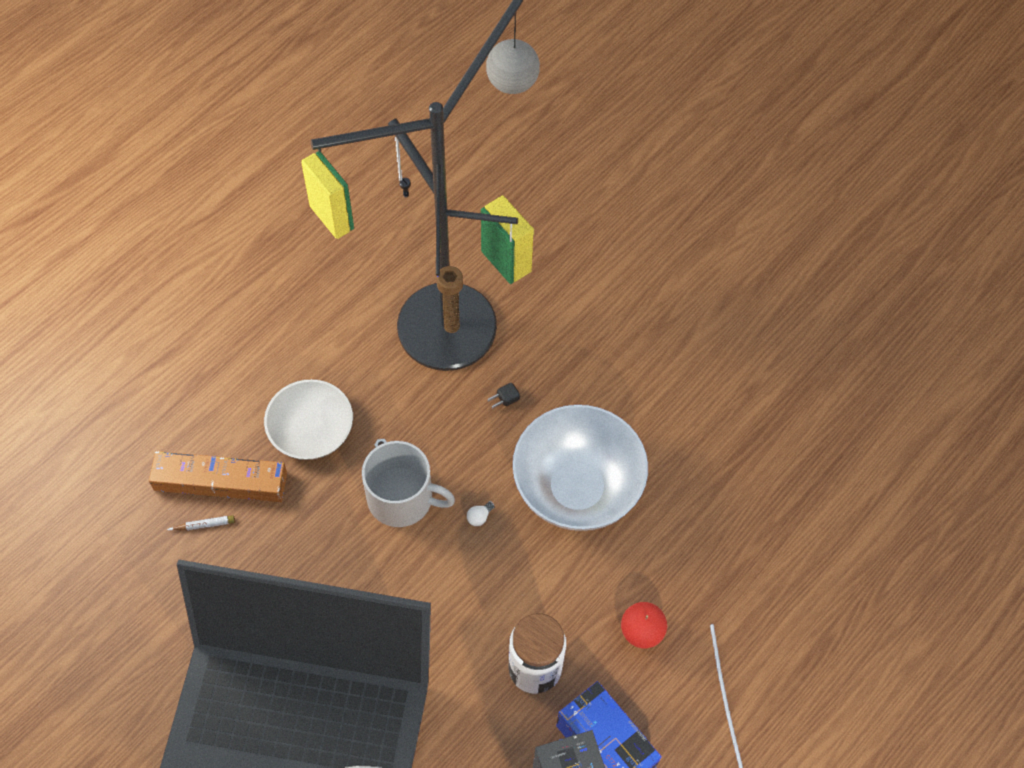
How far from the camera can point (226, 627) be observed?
176.5 centimetres

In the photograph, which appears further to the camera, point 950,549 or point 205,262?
point 205,262

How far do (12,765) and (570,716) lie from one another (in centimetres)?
70.6

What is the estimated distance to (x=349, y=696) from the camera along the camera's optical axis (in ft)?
5.87

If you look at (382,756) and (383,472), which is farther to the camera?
(383,472)

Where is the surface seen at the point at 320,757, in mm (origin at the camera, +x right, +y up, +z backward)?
(-241, -470, -1752)

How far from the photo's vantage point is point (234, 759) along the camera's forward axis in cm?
175.0

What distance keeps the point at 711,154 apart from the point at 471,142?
381 millimetres

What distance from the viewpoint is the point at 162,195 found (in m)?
2.15

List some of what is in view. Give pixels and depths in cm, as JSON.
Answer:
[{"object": "mug", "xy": [400, 484], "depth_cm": 193.4}, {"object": "sponge", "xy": [328, 194], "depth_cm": 157.1}]

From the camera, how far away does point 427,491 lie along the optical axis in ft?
6.13

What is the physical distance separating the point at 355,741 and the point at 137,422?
561mm

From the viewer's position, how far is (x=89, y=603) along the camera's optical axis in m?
1.85

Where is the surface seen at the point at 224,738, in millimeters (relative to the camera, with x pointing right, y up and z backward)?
(-364, -449, -1761)

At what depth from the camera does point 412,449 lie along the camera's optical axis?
1878 millimetres

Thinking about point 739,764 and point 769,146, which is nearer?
point 739,764

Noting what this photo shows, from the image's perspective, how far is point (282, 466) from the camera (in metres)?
1.91

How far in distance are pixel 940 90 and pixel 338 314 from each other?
104.9cm
